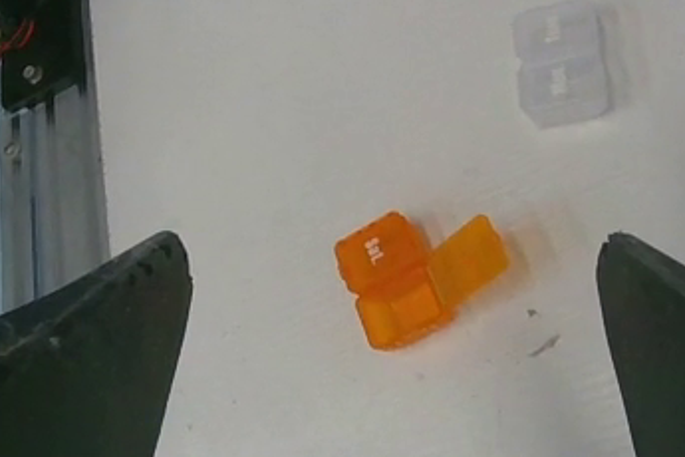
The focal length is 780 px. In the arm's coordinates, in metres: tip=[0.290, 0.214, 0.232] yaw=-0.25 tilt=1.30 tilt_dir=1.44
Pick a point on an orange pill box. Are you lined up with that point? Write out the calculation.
Orange pill box: at (410, 287)
Spot straight below the gripper: (594, 379)
Offset right in the picture ≈ -0.078 m
Offset up in the picture ≈ 0.043 m
Picture right, in the arm's axes = (cos(yaw), sin(yaw)) = (cos(-0.25), sin(-0.25)) = (0.969, -0.247)
Picture up, in the arm's axes = (-sin(yaw), cos(yaw)) = (0.247, 0.969)
Move = offset right · picture right + offset up · picture up = -0.078 · (0.969, -0.247) + 0.043 · (0.247, 0.969) = (-0.065, 0.061) m
New position = tip + move = (0.290, 0.214) + (-0.065, 0.061) = (0.225, 0.275) m
Distance to move = √((-0.065)² + 0.061²) = 0.089 m
Lined up (within 0.02 m)? 0.089 ≥ 0.02, so no
